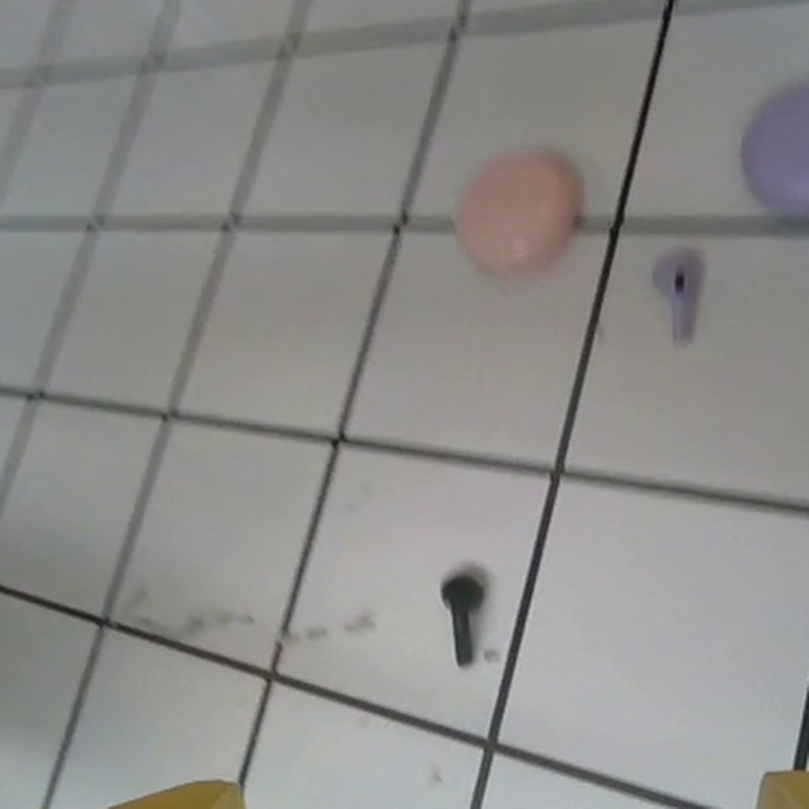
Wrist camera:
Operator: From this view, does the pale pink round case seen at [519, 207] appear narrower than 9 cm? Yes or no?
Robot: Yes
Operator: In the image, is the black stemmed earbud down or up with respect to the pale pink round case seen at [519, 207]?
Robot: Down
